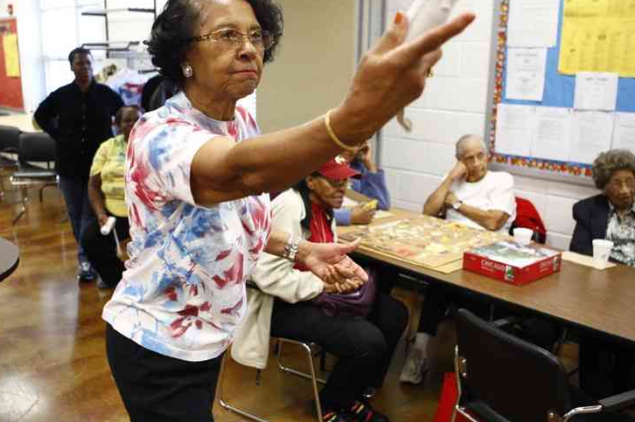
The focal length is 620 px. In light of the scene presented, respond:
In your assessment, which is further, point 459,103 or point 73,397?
point 459,103

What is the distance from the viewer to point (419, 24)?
28.4 inches

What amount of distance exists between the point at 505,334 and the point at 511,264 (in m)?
0.64

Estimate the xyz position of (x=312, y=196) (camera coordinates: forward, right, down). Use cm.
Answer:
(260, -2, -6)

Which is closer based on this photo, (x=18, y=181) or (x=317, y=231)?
(x=317, y=231)

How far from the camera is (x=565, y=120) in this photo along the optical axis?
140 inches

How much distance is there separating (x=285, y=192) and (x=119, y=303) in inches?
50.2

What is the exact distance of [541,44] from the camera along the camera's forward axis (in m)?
3.58

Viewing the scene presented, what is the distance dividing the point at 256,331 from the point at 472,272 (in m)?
0.88

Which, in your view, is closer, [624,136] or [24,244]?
[624,136]

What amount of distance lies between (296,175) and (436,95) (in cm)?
342

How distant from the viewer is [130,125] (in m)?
3.79

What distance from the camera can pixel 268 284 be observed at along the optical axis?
7.87 ft

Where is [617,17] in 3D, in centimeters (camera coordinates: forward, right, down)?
(329, 153, -99)

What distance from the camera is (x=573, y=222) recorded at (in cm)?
365

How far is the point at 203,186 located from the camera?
3.01 feet

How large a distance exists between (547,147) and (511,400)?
7.08 feet

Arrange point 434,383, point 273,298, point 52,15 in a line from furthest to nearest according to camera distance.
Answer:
point 52,15 > point 434,383 > point 273,298

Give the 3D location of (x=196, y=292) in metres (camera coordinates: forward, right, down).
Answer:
(1.16, -0.23, 0.15)

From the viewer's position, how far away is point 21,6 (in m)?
8.14

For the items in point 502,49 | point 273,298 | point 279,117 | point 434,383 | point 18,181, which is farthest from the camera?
point 18,181

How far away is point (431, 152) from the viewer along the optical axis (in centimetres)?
417

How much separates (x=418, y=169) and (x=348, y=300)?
6.09 ft
